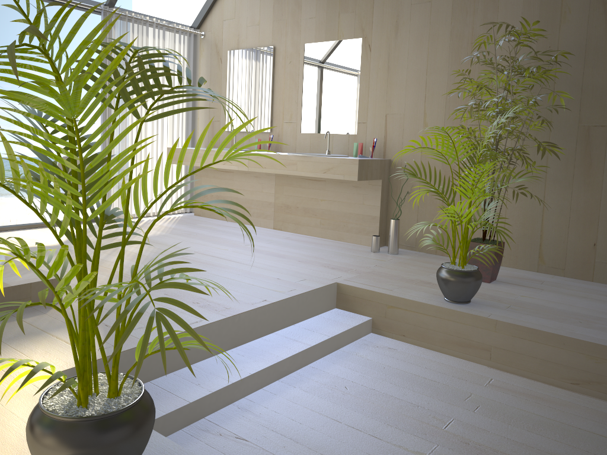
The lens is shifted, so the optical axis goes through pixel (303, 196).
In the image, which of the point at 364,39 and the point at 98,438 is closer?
the point at 98,438

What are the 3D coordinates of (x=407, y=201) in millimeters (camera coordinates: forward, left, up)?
(4525, -897, -44)

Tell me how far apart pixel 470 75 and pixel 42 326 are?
11.2 feet

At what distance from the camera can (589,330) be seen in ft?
8.73

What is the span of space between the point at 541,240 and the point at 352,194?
159 centimetres

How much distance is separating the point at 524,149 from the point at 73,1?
13.2 ft

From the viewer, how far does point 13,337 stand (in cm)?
223

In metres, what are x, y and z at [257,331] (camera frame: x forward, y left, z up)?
(2.80, 0.24, -0.72)

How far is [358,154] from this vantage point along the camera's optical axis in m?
4.54

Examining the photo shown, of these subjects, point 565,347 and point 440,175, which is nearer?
point 565,347

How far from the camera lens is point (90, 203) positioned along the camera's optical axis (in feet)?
3.74

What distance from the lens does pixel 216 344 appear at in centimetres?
256

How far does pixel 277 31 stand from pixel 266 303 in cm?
333

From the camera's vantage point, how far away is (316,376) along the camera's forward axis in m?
2.59

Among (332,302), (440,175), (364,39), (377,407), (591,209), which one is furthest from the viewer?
(364,39)

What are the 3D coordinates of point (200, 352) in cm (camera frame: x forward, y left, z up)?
(248, 49, -74)

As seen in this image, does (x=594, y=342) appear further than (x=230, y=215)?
Yes

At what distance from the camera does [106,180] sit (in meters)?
1.14

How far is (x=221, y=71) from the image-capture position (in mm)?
5831

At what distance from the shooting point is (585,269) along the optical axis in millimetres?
3707

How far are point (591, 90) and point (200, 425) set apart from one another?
10.8 feet

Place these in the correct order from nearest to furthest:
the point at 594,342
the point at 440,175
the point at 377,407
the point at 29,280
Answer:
1. the point at 377,407
2. the point at 594,342
3. the point at 29,280
4. the point at 440,175

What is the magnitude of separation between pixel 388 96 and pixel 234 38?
6.67 feet
